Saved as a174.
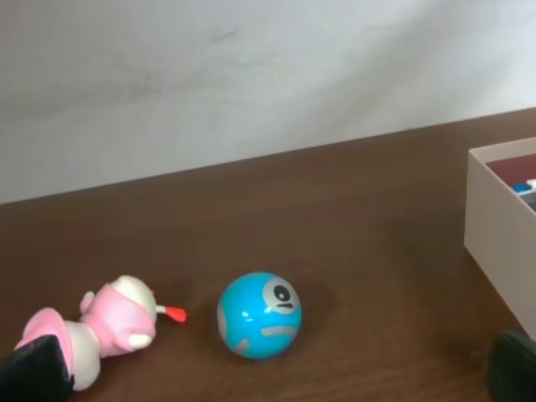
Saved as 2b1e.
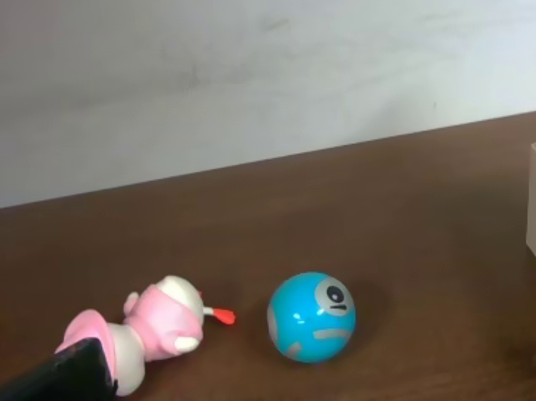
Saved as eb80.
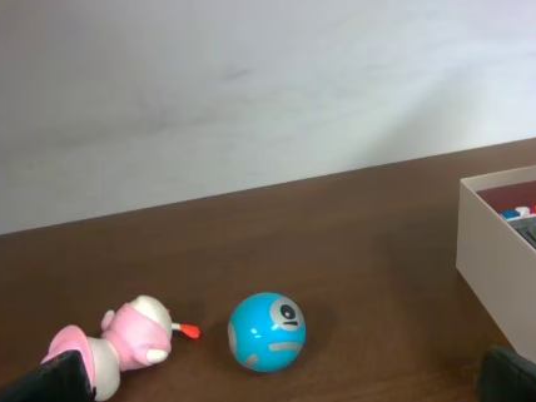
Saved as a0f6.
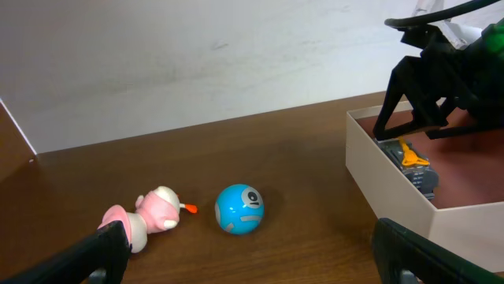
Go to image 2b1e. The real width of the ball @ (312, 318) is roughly 2 inches.
